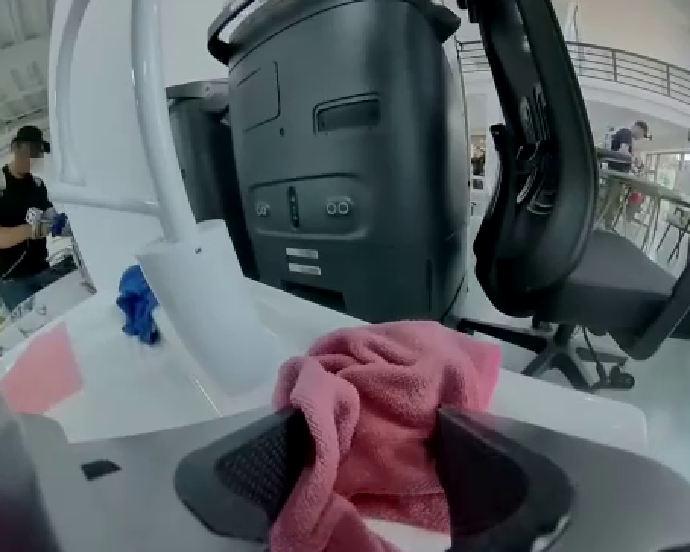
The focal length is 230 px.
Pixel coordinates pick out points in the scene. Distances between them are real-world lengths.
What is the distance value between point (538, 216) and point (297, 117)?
0.46 m

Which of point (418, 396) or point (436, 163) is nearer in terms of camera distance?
point (418, 396)

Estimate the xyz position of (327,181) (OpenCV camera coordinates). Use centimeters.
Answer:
(-3.4, -17.5, 41.7)

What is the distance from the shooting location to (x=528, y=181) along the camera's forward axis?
1.121 feet

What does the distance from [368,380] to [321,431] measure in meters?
0.03

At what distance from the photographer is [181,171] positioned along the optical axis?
0.73m

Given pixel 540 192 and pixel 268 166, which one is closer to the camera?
pixel 540 192

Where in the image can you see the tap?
[152,85]

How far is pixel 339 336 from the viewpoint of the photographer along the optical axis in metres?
0.11

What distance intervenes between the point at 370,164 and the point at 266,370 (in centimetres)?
34.6

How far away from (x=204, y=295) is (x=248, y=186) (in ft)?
1.72

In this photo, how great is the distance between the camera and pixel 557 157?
0.24 meters

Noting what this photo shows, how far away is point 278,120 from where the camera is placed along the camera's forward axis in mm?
417

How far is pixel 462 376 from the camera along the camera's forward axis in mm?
87

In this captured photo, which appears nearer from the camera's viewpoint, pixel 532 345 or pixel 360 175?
pixel 360 175

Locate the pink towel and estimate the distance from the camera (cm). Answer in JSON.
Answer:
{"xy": [392, 397], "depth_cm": 8.4}

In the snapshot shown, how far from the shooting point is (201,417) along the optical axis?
5.54 inches

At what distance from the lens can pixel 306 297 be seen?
1.923ft

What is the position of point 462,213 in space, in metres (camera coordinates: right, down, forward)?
(0.287, -0.159, 0.518)

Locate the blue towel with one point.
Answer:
(137, 303)
